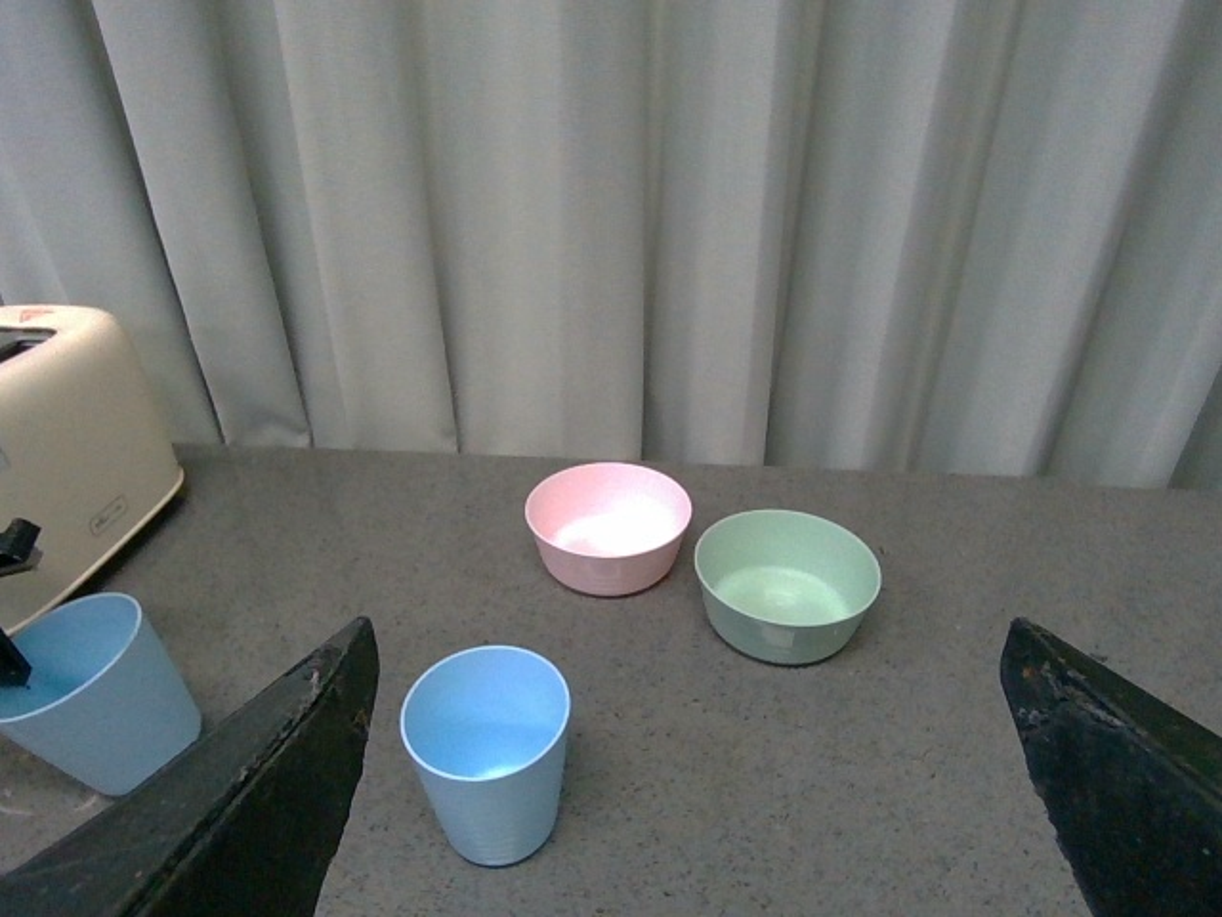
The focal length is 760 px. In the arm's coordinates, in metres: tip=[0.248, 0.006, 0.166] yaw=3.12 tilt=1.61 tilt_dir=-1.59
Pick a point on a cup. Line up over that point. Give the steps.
Cup: at (485, 715)
Spot straight below the gripper: below the image
Offset right in the image ≈ -0.082 m
Offset up in the image ≈ 0.208 m
Image right, in the arm's axes = (cos(yaw), sin(yaw)) = (cos(3.12), sin(3.12)) = (-1.000, 0.022)
Image up, in the arm's axes = (-sin(yaw), cos(yaw)) = (-0.022, -1.000)
Move = offset right · image right + offset up · image up = -0.082 · (-1.000, 0.022) + 0.208 · (-0.022, -1.000) = (0.077, -0.210) m
Goal = tip + move = (0.248, 0.006) + (0.077, -0.210) = (0.325, -0.204) m
Length of the move = √(0.077² + (-0.210)²) = 0.224 m
Lined up to begin with (within 0.02 m)? 0.224 ≥ 0.02, so no
